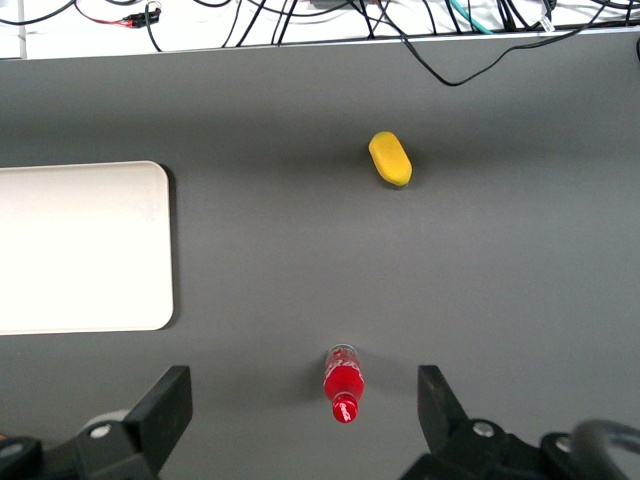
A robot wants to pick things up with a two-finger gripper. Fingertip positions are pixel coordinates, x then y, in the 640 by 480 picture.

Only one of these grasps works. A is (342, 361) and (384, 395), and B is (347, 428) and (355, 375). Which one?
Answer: B

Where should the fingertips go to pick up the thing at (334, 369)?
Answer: [[320, 421], [367, 379]]

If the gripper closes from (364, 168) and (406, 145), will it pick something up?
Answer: Yes

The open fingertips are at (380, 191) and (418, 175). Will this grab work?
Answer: No

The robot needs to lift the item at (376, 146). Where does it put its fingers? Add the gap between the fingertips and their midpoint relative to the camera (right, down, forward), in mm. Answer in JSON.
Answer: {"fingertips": [[369, 171], [406, 152]], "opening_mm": 63, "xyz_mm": [97, -119, 587]}

